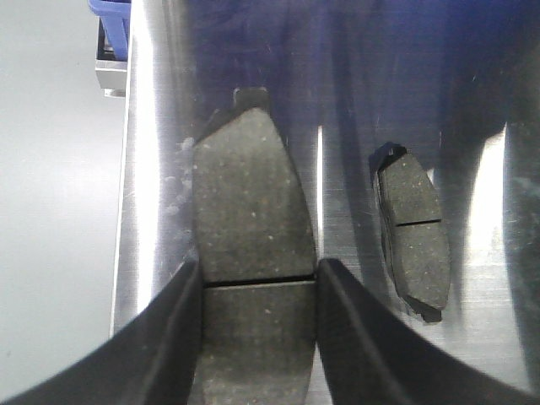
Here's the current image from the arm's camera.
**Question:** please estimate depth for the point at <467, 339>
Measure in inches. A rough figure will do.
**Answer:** 10 inches

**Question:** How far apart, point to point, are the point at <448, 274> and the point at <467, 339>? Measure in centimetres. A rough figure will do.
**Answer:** 4 centimetres

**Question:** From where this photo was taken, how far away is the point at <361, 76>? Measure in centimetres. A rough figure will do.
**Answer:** 32 centimetres

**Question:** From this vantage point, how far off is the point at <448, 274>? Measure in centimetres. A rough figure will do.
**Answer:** 27 centimetres

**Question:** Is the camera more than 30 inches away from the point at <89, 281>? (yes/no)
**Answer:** Yes

